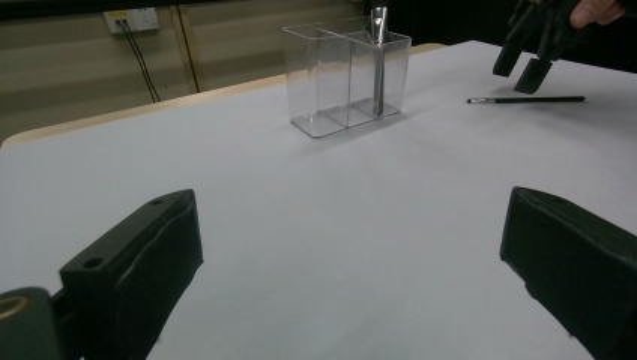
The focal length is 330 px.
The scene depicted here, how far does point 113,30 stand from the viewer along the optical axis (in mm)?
1182

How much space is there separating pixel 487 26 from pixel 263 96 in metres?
1.02

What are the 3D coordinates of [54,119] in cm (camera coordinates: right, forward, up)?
(-98.3, 120.2, 22.8)

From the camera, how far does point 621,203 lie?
0.830 feet

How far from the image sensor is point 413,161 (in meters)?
0.30

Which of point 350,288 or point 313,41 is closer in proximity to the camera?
point 350,288

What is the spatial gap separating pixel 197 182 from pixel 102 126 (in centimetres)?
18.2

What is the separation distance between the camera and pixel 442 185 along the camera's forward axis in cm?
27.5

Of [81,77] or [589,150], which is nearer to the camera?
[589,150]

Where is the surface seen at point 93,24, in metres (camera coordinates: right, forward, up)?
(-0.803, 1.152, 0.556)

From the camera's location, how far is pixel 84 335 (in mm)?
58

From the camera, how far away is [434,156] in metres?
0.31

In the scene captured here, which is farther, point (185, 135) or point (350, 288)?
point (185, 135)

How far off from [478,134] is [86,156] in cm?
40.3

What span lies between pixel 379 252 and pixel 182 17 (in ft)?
4.74

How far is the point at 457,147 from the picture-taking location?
1.064 ft

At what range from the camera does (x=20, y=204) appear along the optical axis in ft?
0.87
